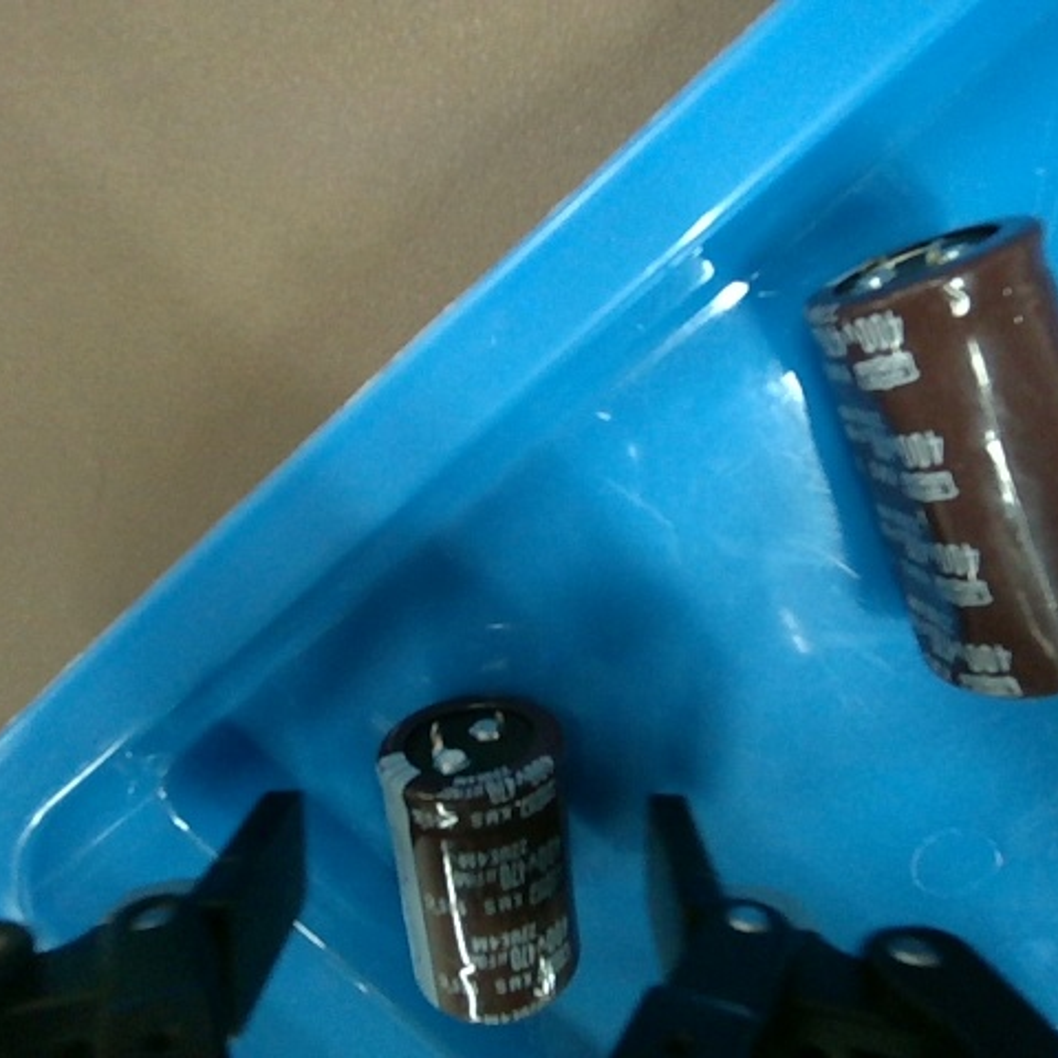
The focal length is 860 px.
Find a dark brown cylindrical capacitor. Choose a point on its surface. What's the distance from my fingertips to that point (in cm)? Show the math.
Where the fingertips would meet: at (473, 861), depth ≈ 16.4 cm
Dark brown cylindrical capacitor: at (944, 336), depth ≈ 10.3 cm
Ahead = object depth - fingertip depth = 10.3 - 16.4 = -6.1 cm
Right of the fingertips ≈ 6.1 cm
Down from the fingertips ≈ -8.7 cm
Distance = √(ahead² + right² + down²) = √((-6.1)² + 6.1² + (-8.7)²) = 12.3 cm
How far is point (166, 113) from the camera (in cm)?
12.4
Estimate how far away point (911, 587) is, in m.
0.128
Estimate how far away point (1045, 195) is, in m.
0.121
